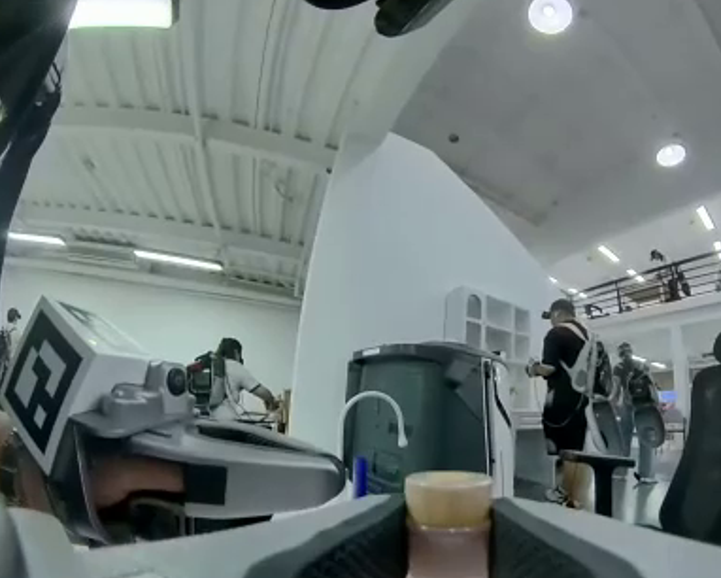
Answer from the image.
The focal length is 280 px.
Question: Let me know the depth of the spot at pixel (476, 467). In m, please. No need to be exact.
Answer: Depth: 0.9 m.

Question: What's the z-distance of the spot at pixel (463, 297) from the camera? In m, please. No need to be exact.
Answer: I'd say 2.5 m.

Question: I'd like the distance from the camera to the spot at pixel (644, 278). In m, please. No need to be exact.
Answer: 4.3 m.

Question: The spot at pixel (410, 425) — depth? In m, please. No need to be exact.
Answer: It's 1.0 m away.

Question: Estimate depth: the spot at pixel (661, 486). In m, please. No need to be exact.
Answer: It's 1.4 m away.

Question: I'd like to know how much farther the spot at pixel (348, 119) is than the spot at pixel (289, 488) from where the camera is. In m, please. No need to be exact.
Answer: Around 1.8 m, I think.

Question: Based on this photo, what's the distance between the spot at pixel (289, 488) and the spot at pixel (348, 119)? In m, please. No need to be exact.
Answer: Roughly 2.2 m.

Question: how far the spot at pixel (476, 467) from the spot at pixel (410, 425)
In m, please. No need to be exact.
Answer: Looks like 0.3 m.

